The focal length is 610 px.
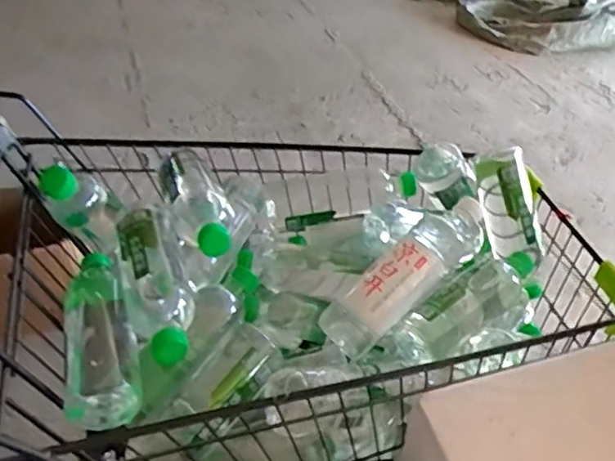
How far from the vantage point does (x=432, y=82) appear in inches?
97.65

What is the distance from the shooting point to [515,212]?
30.14 inches

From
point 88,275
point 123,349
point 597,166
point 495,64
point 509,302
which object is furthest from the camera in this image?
point 495,64

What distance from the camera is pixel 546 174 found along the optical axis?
203.1cm

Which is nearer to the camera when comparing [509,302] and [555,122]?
[509,302]

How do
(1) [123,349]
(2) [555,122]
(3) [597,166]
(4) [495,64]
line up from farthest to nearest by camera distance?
(4) [495,64]
(2) [555,122]
(3) [597,166]
(1) [123,349]

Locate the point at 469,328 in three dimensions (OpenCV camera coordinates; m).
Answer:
(0.176, 0.107, 0.659)

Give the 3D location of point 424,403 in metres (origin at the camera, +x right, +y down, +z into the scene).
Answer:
(0.109, 0.162, 0.571)

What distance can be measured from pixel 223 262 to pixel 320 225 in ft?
0.52

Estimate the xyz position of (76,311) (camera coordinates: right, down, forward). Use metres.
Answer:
(-0.235, 0.083, 0.618)

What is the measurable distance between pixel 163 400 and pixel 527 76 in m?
2.44

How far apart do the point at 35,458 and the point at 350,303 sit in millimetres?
333

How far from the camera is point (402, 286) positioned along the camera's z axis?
25.57 inches

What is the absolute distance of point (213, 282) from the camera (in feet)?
2.27

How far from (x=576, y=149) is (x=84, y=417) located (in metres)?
2.07

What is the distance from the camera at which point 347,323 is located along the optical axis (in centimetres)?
61.2

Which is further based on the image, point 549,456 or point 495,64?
point 495,64

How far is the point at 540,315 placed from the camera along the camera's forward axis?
820 millimetres

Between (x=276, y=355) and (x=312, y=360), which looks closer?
(x=276, y=355)

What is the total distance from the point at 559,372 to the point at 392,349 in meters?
0.20

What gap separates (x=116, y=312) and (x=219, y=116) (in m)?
1.95

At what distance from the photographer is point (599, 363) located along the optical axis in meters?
0.59

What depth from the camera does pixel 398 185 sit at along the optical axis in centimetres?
79.5
